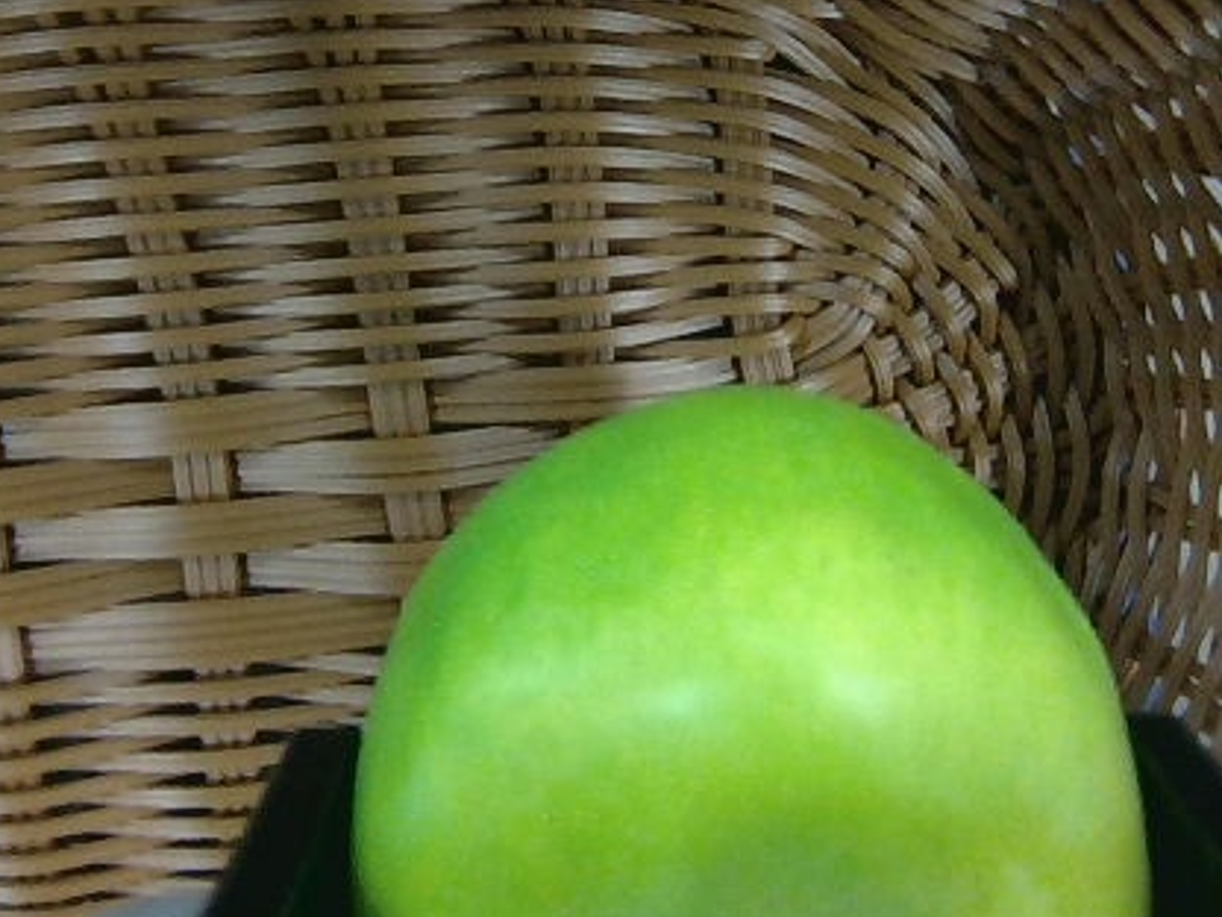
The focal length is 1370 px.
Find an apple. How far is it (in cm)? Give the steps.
Location: (744, 698)
Edges: (380, 683), (1111, 683)
Apparent size = 1111 - 380 = 731 px
Real size: about 7.1 cm
Distance from the camera = focal length * real size / apparent size = 1370 * 7.1 / 731 = 13.3 cm
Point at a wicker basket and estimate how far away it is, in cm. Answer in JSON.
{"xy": [312, 36], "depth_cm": 20.5}
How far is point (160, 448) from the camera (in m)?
0.208
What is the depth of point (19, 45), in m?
0.199
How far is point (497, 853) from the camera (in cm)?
12.1
